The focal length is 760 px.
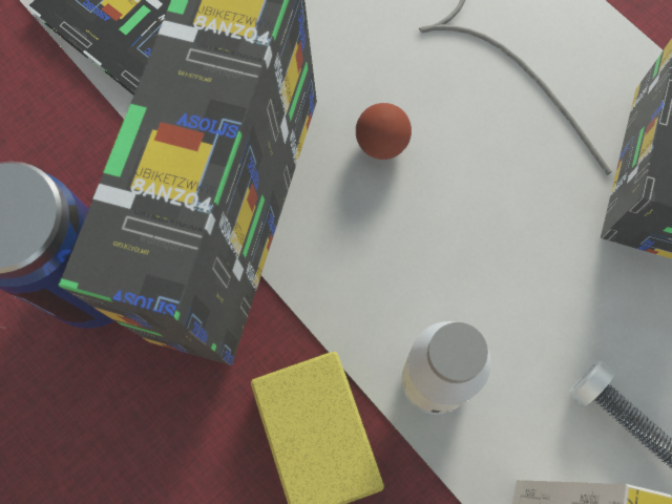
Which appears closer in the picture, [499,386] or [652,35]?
[499,386]

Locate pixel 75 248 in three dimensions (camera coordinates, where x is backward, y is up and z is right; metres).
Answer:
(-0.369, 0.002, -0.126)

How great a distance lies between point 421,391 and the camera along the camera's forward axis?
42.6cm

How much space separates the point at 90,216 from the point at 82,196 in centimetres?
19.5

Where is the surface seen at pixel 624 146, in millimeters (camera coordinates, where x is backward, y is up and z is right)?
(-544, 75, 205)

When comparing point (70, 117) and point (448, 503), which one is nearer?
point (448, 503)

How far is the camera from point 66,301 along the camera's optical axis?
453 mm

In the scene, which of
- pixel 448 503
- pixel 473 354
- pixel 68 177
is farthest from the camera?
pixel 68 177

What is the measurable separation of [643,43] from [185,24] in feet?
1.171

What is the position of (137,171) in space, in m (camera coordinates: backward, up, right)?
(-0.380, 0.040, -0.099)

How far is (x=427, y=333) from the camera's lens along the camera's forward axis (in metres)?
0.422

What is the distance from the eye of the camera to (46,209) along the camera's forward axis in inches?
15.63

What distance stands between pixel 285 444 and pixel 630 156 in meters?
0.297

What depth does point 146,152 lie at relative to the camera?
38.2cm

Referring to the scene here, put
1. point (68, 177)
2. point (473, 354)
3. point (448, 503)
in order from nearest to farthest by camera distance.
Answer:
1. point (473, 354)
2. point (448, 503)
3. point (68, 177)

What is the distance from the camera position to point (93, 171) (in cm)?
56.2

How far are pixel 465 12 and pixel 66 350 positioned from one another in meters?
0.385

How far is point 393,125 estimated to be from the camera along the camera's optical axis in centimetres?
52.0

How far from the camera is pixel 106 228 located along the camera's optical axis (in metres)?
0.372

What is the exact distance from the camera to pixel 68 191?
0.420 meters

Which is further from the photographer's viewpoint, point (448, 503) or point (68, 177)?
point (68, 177)

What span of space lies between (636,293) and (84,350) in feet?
1.247

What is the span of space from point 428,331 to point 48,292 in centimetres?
21.4
